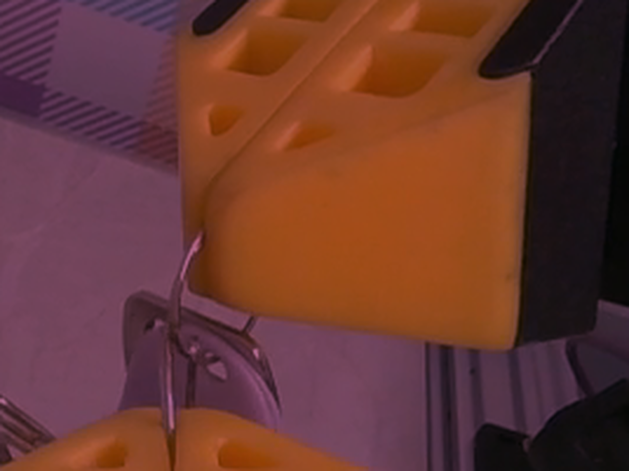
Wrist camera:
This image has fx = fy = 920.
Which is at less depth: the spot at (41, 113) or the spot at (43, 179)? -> the spot at (43, 179)
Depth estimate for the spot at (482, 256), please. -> 11.0 cm
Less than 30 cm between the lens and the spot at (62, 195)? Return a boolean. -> false
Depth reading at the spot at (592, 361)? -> 72.7 cm
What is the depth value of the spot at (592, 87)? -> 12.2 cm
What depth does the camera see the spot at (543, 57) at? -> 10.7 cm
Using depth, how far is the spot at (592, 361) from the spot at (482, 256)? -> 64.9 cm
